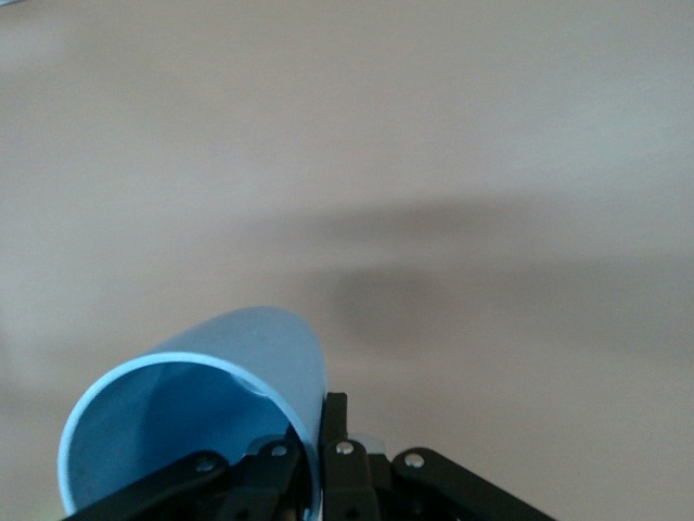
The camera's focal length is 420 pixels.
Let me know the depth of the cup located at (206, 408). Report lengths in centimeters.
It's 19.1cm away.
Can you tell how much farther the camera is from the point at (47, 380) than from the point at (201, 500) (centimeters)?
The gap is 51.5cm.
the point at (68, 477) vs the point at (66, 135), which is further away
The point at (66, 135) is further away.
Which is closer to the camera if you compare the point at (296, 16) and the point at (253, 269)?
Looks like the point at (296, 16).
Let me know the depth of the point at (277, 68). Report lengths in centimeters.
Depth: 37.5cm.
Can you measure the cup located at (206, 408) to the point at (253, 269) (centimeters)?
approx 24.8cm
